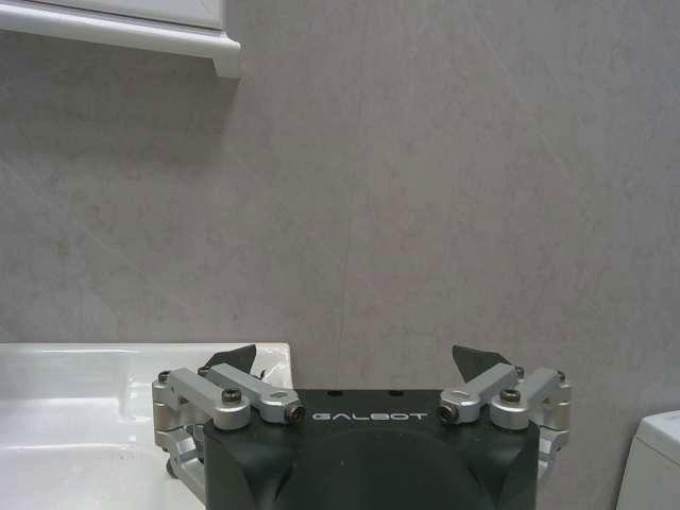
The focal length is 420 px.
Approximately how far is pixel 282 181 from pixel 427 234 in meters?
0.230

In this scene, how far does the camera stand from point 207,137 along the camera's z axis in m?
0.536

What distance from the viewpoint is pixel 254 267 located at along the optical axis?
58.6 centimetres

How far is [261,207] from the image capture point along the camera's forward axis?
1.868 ft

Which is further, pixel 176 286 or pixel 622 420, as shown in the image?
pixel 622 420

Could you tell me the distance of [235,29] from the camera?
51.7 cm

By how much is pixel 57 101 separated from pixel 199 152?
170 mm

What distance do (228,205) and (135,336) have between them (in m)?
0.224

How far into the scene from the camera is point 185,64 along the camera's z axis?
1.681 ft

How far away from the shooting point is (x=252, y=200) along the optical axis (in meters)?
0.565

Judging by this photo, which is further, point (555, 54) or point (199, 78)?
point (555, 54)

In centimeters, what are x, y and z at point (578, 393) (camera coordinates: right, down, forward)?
(45.2, 25.0, 75.5)

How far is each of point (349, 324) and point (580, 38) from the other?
0.549 metres

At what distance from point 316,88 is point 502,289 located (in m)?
0.422

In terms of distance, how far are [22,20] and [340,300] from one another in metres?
0.477

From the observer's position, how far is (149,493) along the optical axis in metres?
0.416

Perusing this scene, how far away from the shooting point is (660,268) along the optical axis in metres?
0.716

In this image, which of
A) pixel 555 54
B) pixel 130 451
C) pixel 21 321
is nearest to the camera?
pixel 130 451

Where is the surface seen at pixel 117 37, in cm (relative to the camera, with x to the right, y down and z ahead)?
(-21.1, -21.6, 40.1)

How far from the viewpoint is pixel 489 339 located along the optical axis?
68.4 centimetres

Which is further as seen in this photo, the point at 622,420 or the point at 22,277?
the point at 622,420

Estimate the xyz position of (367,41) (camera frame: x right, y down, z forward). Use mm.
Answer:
(45, -289, 550)

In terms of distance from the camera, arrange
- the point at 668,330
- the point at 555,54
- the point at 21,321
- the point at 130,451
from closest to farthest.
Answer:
the point at 130,451 → the point at 21,321 → the point at 555,54 → the point at 668,330
